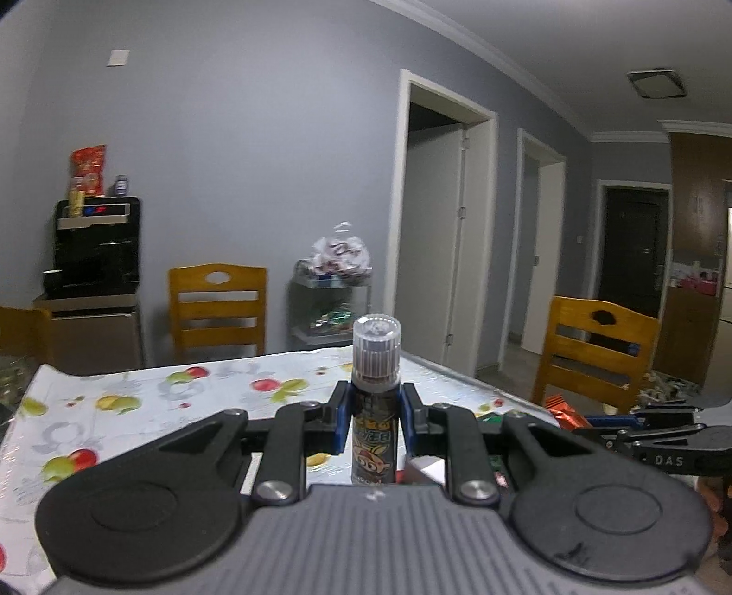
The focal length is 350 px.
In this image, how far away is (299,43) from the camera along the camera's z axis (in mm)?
1430

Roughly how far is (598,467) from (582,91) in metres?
3.849

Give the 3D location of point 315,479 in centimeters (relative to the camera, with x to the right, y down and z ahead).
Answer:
(-5.8, 20.6, 35.1)

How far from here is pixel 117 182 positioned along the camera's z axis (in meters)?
1.105

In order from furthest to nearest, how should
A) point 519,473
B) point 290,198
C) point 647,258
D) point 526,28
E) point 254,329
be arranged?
point 647,258
point 526,28
point 290,198
point 254,329
point 519,473

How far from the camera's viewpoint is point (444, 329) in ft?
8.975

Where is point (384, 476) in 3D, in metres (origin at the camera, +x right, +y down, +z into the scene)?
(0.007, 0.075, 0.132)

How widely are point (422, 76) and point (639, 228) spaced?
9.993ft

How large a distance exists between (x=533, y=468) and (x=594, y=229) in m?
4.393

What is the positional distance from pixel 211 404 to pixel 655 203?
14.336ft

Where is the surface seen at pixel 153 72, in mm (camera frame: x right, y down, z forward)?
(-969, -1028, 1096)

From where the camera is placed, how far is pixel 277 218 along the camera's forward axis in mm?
1564

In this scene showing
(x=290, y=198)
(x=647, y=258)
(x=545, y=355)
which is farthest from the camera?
(x=647, y=258)

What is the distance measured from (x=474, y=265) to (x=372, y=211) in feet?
3.420

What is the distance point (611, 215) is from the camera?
3.273 m

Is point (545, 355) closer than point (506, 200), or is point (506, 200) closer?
point (545, 355)

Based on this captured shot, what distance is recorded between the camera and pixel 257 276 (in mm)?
1398

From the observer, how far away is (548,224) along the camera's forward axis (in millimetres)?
3151

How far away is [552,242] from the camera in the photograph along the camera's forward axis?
313.2cm

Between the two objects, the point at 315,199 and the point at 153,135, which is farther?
the point at 315,199

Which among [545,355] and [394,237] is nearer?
[545,355]

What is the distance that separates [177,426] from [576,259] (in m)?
4.013

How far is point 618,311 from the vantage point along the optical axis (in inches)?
37.24
